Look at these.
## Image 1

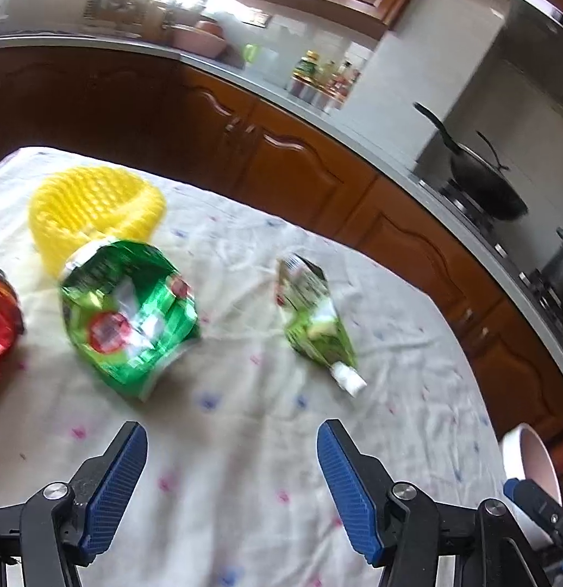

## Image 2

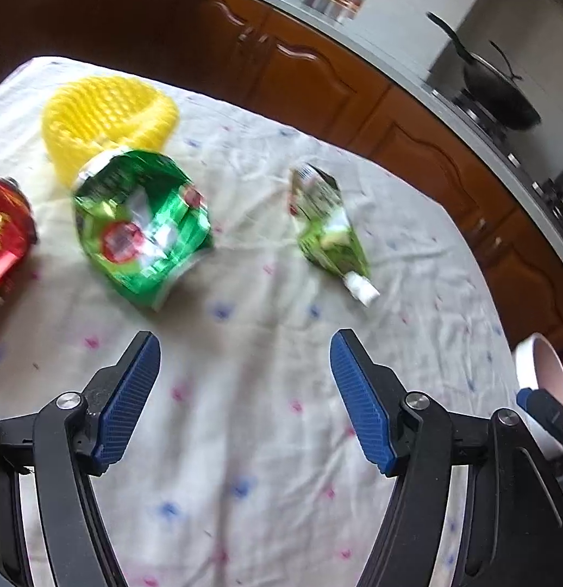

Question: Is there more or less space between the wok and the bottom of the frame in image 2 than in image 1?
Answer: more

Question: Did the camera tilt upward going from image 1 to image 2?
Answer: no

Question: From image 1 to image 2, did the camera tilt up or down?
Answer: down

